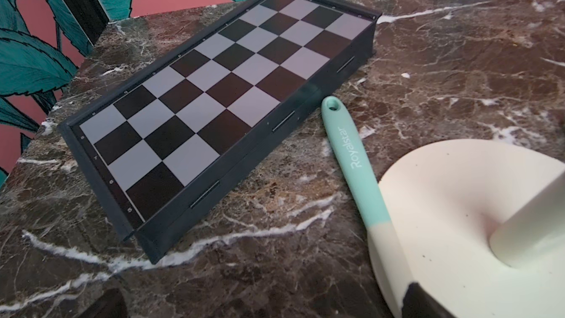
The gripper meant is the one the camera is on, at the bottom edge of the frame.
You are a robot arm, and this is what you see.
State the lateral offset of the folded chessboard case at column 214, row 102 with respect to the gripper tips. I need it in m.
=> 0.035 left
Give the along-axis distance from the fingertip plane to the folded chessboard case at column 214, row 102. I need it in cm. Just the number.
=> 13.6
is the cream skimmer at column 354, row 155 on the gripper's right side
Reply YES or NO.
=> YES
